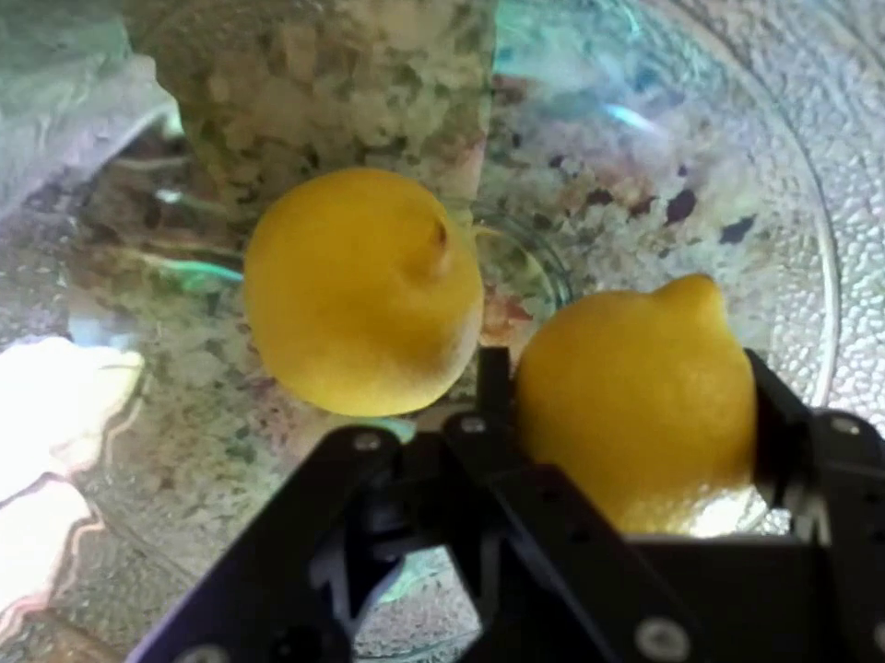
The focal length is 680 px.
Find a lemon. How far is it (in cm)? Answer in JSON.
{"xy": [362, 268], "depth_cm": 16.0}
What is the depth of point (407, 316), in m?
0.164
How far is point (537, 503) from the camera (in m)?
0.094
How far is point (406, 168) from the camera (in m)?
0.199
